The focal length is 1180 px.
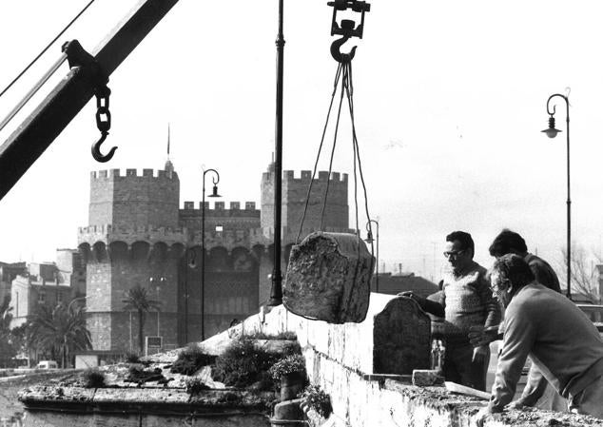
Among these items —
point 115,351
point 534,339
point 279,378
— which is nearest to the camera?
point 534,339

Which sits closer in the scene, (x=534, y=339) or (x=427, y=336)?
(x=534, y=339)

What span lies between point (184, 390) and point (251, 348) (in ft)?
2.47

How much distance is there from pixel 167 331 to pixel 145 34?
6056cm

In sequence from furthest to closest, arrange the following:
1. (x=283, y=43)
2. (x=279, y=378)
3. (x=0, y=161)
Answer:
(x=283, y=43) > (x=279, y=378) > (x=0, y=161)

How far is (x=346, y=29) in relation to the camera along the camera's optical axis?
5.88 meters

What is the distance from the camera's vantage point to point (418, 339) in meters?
5.89

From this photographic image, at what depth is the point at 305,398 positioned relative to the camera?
832 cm

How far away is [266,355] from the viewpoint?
429 inches

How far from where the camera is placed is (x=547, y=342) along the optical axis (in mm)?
3865

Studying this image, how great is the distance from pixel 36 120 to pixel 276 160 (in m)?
7.65

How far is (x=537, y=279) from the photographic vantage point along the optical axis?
4.64 m

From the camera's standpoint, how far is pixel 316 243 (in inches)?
221

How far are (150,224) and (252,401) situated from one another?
185ft

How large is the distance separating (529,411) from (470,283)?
2554 mm

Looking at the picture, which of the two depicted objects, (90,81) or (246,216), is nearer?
(90,81)

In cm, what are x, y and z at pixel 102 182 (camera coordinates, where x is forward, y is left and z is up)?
(6856, 1156, 182)

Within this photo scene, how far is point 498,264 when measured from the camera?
13.2 feet

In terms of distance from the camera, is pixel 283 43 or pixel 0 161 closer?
pixel 0 161

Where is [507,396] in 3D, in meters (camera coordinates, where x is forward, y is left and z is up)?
(3.61, -0.63, -0.56)

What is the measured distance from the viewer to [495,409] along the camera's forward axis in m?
3.56

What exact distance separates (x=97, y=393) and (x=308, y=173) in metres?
54.9

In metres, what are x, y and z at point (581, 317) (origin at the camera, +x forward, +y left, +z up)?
(3.92, -0.93, -0.34)
